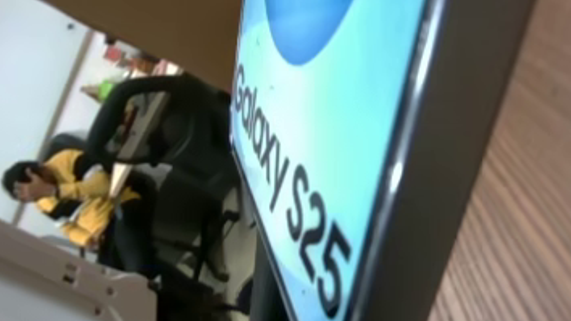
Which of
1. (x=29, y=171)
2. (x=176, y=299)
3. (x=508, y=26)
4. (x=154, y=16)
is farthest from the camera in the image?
(x=29, y=171)

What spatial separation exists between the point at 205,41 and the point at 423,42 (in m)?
0.776

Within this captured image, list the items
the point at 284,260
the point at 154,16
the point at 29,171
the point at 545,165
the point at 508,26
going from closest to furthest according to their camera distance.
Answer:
1. the point at 508,26
2. the point at 284,260
3. the point at 545,165
4. the point at 154,16
5. the point at 29,171

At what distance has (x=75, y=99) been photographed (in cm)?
221.2

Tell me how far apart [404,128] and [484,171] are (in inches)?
13.47

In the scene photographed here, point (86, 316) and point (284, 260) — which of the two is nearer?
point (284, 260)

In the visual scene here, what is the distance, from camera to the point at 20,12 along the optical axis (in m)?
1.998

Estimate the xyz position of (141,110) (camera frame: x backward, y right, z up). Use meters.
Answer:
(-1.955, -0.542, 0.188)

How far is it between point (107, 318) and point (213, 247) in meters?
2.092

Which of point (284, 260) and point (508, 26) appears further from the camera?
point (284, 260)

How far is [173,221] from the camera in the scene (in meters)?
2.269

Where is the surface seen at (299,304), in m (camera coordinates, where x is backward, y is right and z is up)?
(-0.058, 0.002, -0.016)

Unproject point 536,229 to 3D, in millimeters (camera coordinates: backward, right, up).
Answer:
(-308, 147, -41)

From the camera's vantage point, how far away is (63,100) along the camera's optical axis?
220.1 cm

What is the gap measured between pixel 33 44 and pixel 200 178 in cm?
90.4

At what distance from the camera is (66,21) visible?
205.4cm

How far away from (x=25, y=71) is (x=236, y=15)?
168.1 centimetres

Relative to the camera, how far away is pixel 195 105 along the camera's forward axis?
173.3 cm

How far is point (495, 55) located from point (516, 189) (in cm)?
31.9

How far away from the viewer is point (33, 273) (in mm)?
309

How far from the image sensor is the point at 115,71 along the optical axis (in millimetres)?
2151

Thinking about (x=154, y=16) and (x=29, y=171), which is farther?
(x=29, y=171)

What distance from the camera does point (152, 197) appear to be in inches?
87.13
